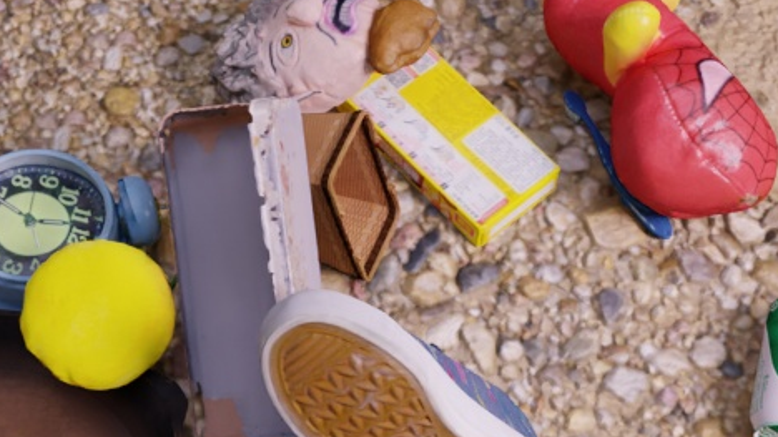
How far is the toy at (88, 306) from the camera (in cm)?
92.0
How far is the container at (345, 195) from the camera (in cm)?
98.6
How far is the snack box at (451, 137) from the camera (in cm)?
105.0
